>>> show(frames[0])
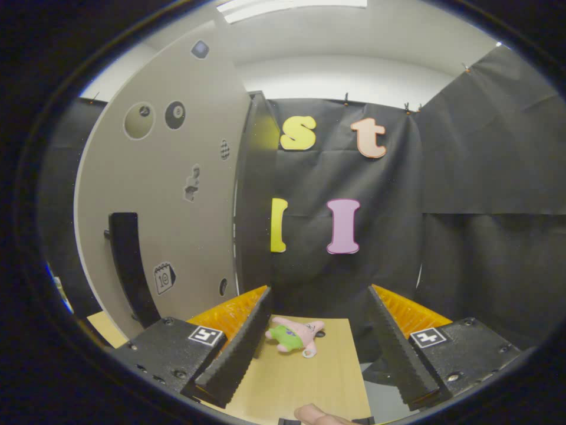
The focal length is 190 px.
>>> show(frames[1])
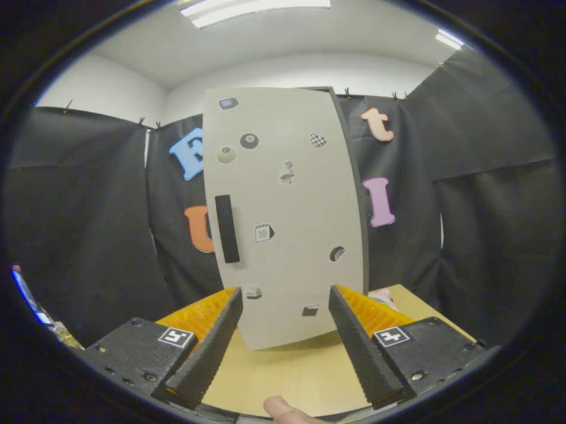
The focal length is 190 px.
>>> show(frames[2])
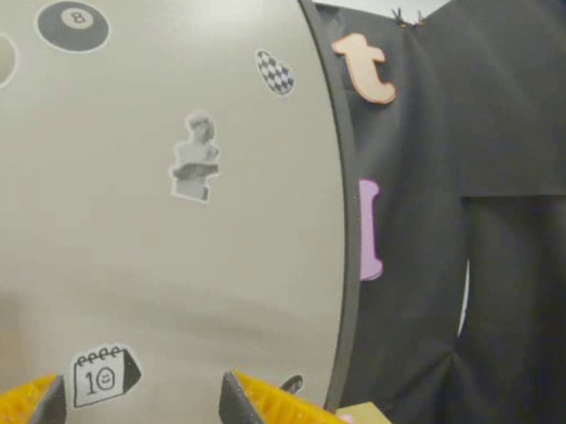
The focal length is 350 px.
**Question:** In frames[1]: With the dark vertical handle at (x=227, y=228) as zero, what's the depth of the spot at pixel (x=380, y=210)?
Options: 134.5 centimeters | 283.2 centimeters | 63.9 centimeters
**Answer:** 63.9 centimeters

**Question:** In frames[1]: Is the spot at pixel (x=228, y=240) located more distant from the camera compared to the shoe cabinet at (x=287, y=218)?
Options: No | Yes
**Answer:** No

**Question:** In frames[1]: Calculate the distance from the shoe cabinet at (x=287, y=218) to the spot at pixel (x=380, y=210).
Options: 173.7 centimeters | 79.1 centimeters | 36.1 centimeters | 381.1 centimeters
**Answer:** 79.1 centimeters

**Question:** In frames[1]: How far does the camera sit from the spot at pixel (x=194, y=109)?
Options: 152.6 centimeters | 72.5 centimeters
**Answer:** 152.6 centimeters

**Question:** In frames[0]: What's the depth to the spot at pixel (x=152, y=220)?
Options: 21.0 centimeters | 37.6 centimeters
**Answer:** 21.0 centimeters

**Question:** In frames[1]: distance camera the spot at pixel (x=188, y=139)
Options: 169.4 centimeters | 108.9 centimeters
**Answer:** 108.9 centimeters

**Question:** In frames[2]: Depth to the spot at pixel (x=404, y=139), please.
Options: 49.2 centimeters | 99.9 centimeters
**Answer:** 99.9 centimeters

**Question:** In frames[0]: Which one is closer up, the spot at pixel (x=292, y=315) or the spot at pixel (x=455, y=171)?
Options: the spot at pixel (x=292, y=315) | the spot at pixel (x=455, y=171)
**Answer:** the spot at pixel (x=455, y=171)

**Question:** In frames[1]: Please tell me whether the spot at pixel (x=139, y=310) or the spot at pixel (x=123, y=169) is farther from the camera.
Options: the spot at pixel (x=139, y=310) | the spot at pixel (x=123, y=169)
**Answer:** the spot at pixel (x=123, y=169)

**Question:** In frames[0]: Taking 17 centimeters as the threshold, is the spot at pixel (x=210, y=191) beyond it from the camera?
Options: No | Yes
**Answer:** Yes

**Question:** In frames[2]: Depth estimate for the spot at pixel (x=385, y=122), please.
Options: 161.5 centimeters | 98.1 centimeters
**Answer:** 98.1 centimeters

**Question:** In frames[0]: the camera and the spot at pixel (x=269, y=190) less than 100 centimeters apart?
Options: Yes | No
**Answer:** Yes

